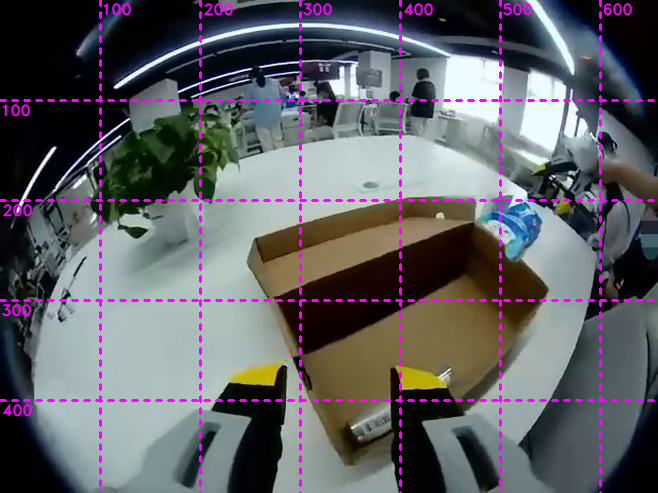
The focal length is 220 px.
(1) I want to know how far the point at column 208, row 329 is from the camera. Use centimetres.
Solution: 26.1 cm
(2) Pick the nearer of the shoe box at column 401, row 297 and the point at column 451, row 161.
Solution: the shoe box at column 401, row 297
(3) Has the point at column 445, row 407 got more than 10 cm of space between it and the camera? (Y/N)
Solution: N
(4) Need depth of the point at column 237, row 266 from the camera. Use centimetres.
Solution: 34.7 cm
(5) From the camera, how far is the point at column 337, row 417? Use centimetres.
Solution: 18.4 cm
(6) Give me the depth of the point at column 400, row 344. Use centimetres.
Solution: 24.1 cm
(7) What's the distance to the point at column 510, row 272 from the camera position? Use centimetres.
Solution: 23.1 cm
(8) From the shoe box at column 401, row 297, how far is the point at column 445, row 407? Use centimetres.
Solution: 22.1 cm
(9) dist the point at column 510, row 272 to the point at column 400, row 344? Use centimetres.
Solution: 18.5 cm
